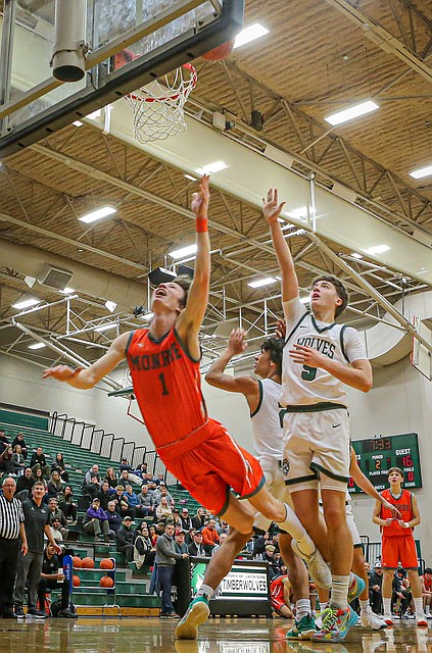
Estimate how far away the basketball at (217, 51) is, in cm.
594.5
